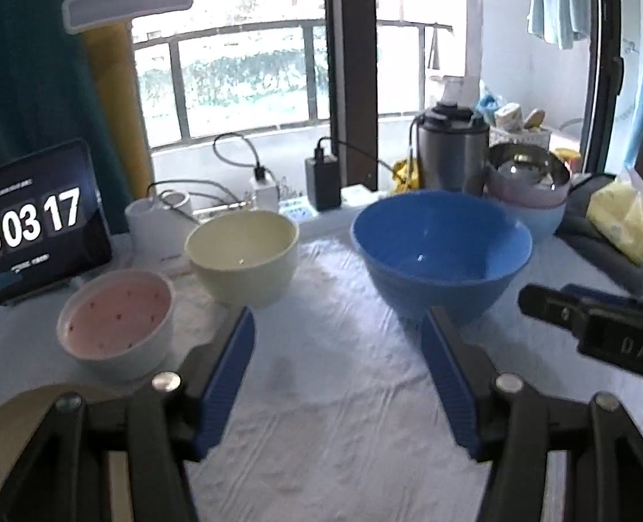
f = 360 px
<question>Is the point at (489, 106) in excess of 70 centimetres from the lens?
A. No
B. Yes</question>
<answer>A</answer>
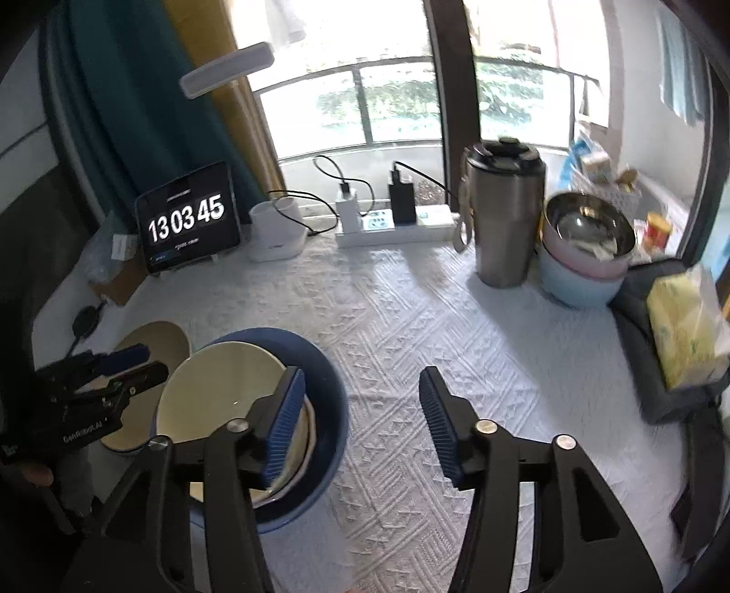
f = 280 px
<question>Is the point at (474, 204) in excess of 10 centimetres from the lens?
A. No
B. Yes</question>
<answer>B</answer>
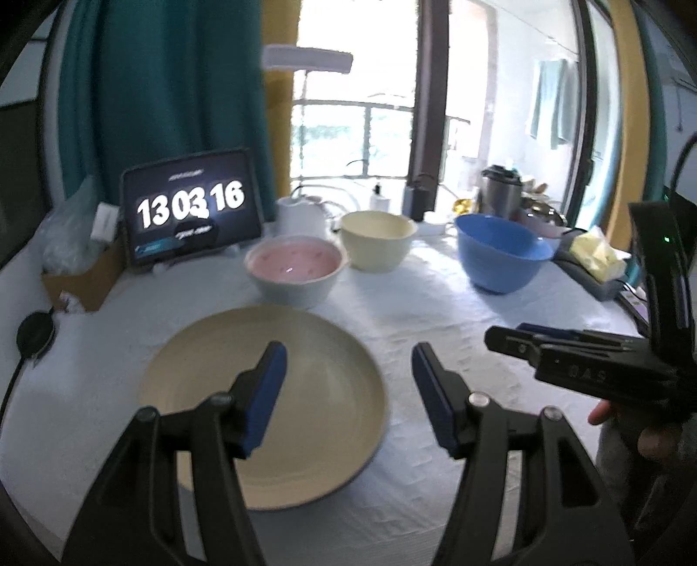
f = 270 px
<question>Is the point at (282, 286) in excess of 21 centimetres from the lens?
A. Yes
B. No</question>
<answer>A</answer>
